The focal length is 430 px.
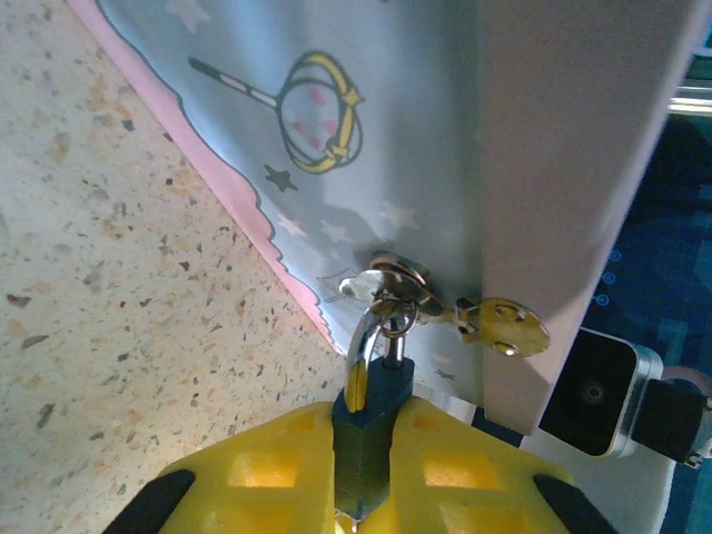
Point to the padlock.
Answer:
[363, 452]

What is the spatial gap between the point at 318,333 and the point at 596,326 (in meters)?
0.651

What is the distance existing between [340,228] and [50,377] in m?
0.056

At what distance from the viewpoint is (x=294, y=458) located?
0.228 feet

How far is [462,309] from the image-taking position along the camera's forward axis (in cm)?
8.4

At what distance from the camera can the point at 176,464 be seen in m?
0.065

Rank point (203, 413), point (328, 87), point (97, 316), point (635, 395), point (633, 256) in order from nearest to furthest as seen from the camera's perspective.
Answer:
1. point (328, 87)
2. point (97, 316)
3. point (203, 413)
4. point (635, 395)
5. point (633, 256)

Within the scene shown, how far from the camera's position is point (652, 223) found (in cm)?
67.3

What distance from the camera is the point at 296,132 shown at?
6.6cm

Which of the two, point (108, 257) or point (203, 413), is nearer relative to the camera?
point (108, 257)

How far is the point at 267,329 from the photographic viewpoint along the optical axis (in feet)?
0.408

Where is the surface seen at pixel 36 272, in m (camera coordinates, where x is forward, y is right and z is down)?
(0.066, -0.049, 0.001)

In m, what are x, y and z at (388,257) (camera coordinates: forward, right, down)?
(0.083, 0.006, -0.002)

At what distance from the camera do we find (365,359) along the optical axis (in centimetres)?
8.3

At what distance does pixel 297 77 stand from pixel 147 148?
3.6 centimetres

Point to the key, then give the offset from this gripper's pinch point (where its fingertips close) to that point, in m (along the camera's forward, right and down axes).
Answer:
(506, 328), offset (-0.011, 0.027, -0.022)

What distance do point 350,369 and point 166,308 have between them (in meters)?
0.041

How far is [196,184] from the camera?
89mm

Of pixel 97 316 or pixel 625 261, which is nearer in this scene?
pixel 97 316
